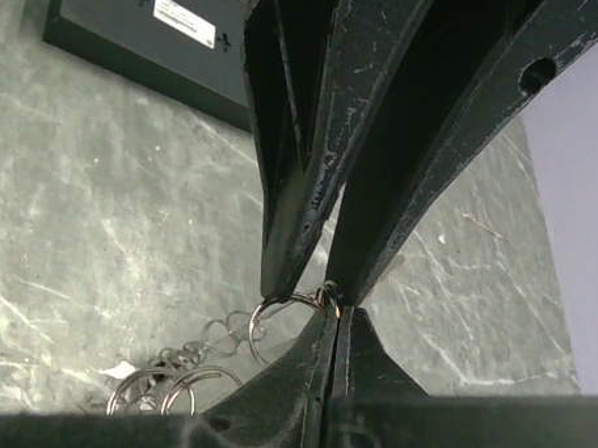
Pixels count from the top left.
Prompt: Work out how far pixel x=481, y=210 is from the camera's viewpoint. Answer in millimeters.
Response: 664 millimeters.

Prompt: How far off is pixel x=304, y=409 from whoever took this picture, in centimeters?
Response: 8.0 centimeters.

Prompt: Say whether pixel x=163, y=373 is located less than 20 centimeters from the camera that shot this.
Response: No.

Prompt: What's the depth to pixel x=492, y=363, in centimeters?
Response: 56.2 centimeters.

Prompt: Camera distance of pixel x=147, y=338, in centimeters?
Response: 33.3 centimeters.

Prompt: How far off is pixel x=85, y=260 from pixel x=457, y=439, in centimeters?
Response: 32.2 centimeters.

